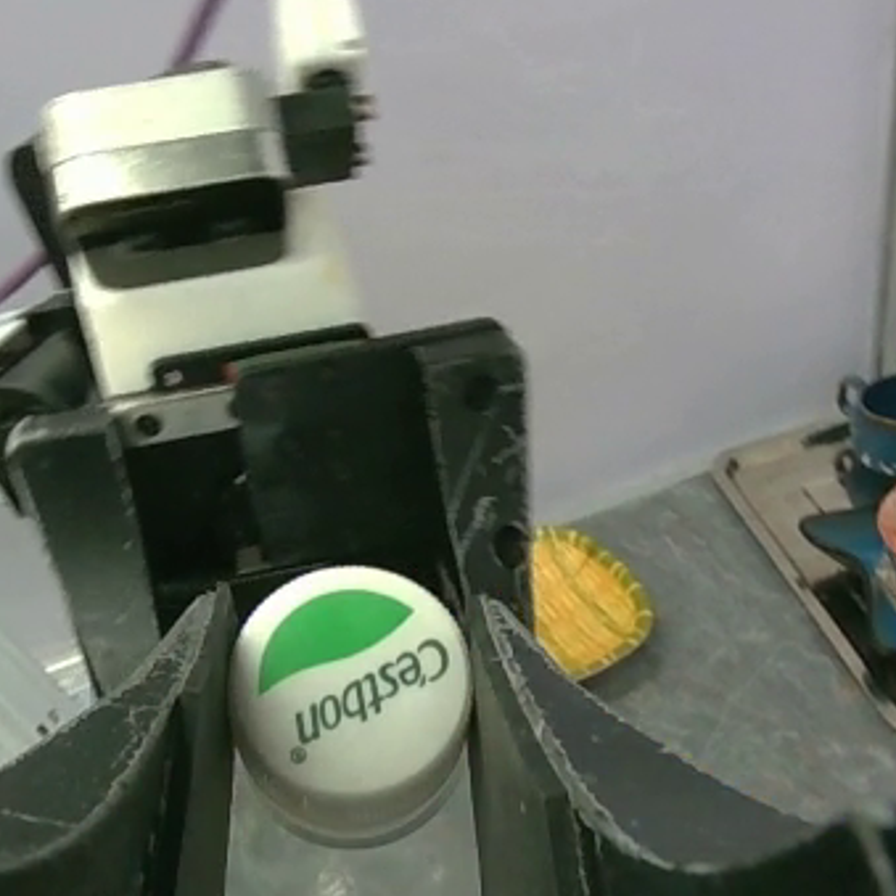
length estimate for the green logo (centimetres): 1.9
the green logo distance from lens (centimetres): 13.4
